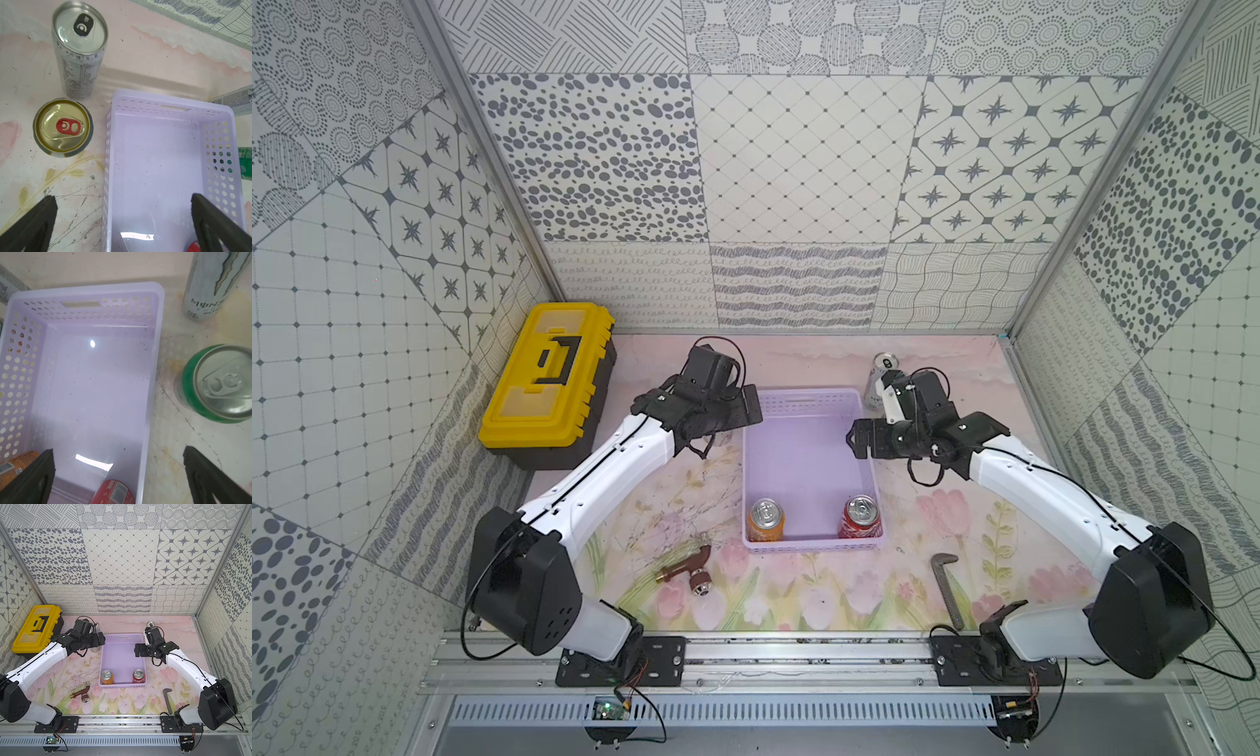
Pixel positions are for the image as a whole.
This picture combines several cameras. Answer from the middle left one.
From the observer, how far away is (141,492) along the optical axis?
150 millimetres

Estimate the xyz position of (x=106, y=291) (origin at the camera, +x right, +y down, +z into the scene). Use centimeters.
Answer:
(-2.6, -10.8, 18.5)

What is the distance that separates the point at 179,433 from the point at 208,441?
0.040 metres

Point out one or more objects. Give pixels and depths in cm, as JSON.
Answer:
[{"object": "green can", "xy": [228, 384], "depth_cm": 11.6}]

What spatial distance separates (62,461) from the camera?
0.851ft

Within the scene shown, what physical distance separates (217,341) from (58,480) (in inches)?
13.92

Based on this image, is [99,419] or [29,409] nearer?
[99,419]

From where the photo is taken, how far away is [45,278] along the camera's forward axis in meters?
0.323

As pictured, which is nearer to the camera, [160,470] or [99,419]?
[160,470]

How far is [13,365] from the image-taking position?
24.1 cm

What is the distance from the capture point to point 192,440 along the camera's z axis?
0.716 feet

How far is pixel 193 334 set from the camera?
23.4 centimetres

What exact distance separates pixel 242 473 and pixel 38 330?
0.408 m

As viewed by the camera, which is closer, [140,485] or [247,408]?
[247,408]

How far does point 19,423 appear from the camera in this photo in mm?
264

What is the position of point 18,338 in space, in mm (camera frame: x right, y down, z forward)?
(-196, -67, 244)

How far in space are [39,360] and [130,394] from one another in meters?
0.209

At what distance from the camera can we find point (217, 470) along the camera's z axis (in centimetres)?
7.3
